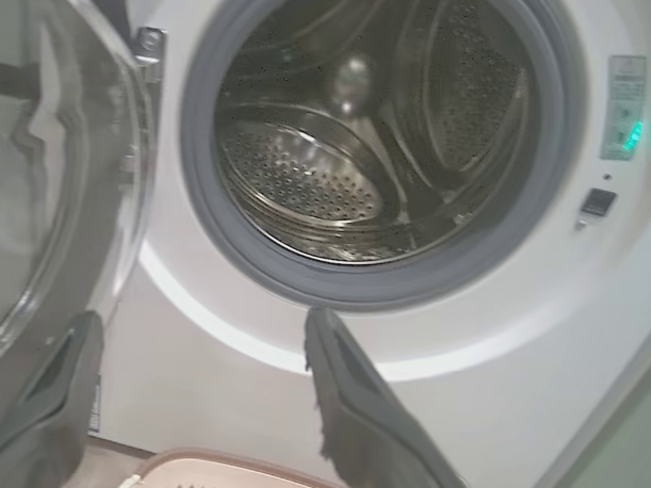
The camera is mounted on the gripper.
The camera sees the spot at [127, 146] at a depth of 33.3 centimetres.
In the comparison between the spot at [426, 26] and the spot at [593, 337], the closer to the camera is the spot at [593, 337].
The estimated depth of the spot at [262, 392] from the camera is 61.3 centimetres.
